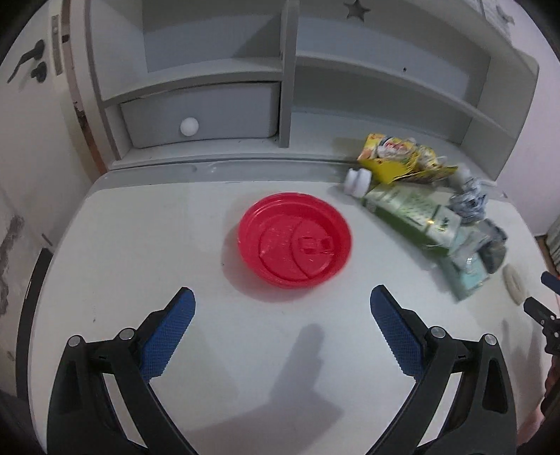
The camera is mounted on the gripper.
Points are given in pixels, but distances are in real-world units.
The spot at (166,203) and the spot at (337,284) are 7.1 inches apart.
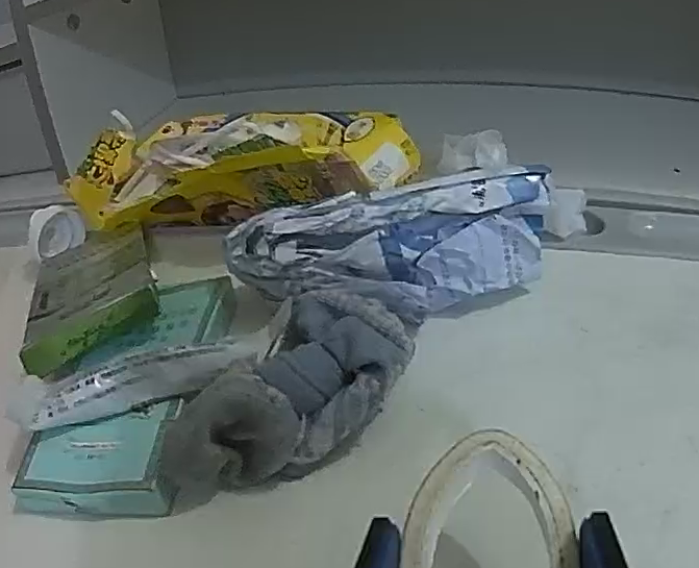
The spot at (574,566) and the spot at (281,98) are 16.4 inches apart.
